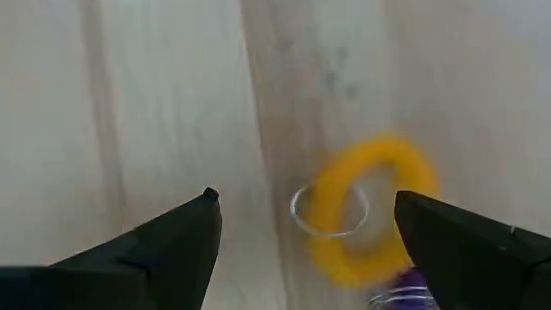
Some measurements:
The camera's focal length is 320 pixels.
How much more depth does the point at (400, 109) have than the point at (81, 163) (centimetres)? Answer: 2.5
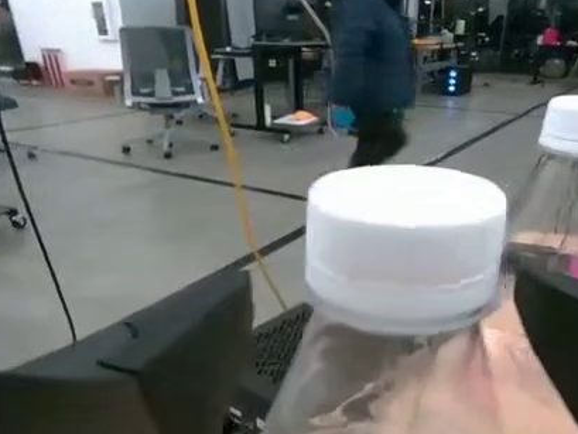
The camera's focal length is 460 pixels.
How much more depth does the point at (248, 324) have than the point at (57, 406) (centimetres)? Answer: 4.4
